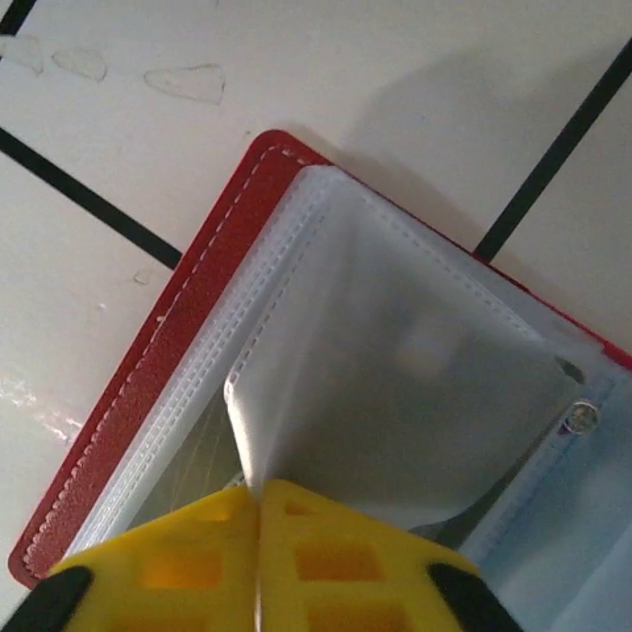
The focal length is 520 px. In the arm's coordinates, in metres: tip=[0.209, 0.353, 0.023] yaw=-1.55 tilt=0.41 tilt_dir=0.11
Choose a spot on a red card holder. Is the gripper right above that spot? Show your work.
Red card holder: pixel (146, 375)
Spot straight below the gripper: (257, 487)
Gap right in the picture: about -0.020 m
Gap up in the picture: about 0.024 m
Picture right, in the arm's axes = (cos(yaw), sin(yaw)) = (cos(-1.55), sin(-1.55)) = (0.021, -1.000)
Picture up, in the arm's axes = (-sin(yaw), cos(yaw)) = (1.000, 0.021)
Move = gap right * picture right + gap up * picture up = -0.020 * (0.021, -1.000) + 0.024 * (1.000, 0.021) = (0.024, 0.021) m
Target = tip + move = (0.209, 0.353) + (0.024, 0.021) = (0.233, 0.374) m
Length of the move = sqrt(0.024^2 + 0.021^2) = 0.032 m
Lined up (within 0.02 m)? 0.032 >= 0.02, so no
